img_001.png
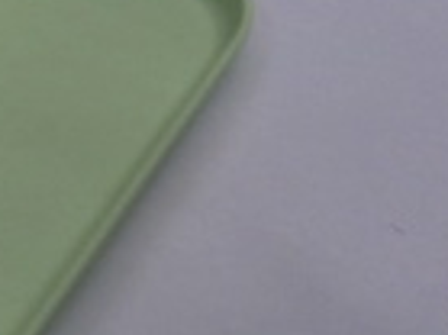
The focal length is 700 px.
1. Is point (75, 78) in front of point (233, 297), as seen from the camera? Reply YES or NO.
NO
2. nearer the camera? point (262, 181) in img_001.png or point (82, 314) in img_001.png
point (82, 314) in img_001.png
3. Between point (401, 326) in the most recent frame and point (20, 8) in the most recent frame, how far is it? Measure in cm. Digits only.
15.2
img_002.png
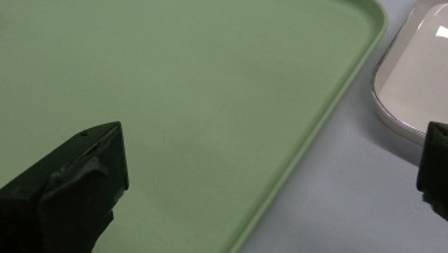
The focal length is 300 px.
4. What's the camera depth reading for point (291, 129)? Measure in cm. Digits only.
17.3
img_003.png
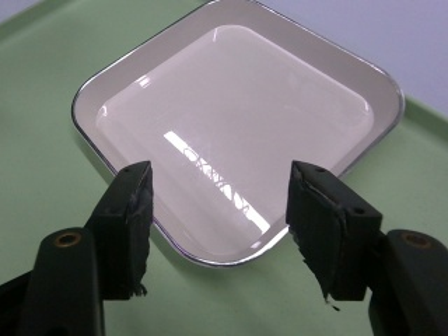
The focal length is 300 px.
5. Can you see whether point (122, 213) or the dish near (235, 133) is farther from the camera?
dish near (235, 133)
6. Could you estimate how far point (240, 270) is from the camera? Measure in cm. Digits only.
14.7
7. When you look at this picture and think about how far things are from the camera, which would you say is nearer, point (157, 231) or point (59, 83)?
point (157, 231)
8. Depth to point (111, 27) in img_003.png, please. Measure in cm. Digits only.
24.1
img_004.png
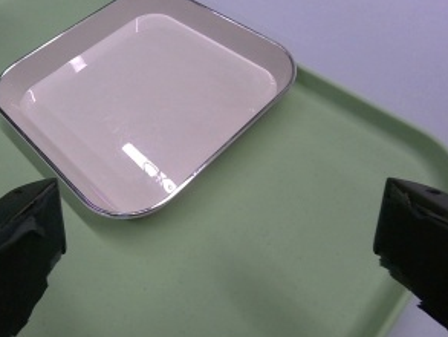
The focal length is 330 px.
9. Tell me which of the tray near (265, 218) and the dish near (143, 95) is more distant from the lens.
dish
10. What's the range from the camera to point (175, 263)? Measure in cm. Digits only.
15.8
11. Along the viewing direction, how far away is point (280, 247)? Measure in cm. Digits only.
16.4
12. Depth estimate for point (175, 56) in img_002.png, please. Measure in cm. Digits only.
21.7
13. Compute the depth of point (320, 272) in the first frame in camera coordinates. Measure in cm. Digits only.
19.5
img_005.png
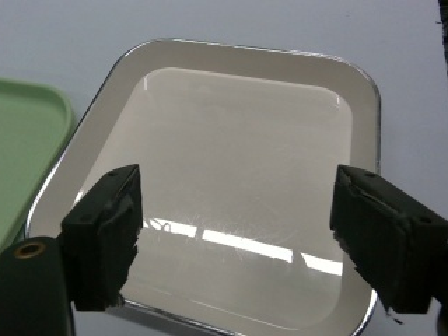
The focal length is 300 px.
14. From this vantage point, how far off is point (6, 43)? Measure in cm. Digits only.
23.0
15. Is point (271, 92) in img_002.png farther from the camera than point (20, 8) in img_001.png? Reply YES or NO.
NO
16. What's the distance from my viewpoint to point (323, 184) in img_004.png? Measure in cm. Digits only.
18.2
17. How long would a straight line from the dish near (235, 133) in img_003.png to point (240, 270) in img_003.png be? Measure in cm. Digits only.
7.9
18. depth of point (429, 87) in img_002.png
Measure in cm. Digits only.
17.8
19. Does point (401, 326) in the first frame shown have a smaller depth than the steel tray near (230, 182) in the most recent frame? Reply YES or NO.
NO
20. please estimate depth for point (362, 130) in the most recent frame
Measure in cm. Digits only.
16.9
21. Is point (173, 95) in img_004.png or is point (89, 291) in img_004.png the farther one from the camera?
point (173, 95) in img_004.png
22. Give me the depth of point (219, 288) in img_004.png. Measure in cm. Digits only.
15.3
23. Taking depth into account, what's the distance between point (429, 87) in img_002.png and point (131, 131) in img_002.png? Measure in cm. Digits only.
19.1
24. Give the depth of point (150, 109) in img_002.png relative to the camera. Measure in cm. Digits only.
19.5
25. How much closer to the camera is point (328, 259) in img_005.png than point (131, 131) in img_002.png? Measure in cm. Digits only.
4.8
